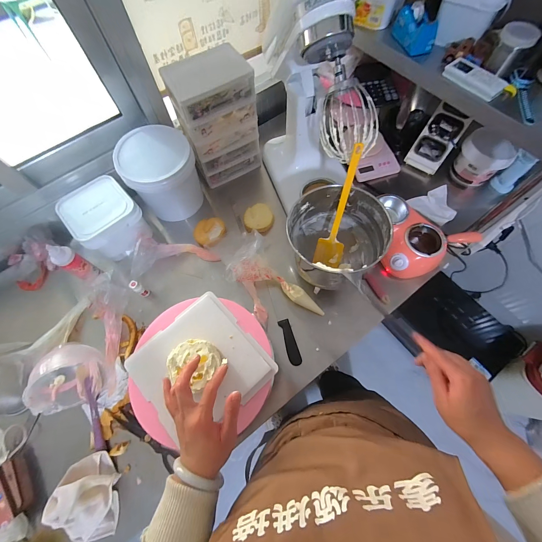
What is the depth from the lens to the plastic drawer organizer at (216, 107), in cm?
76.7
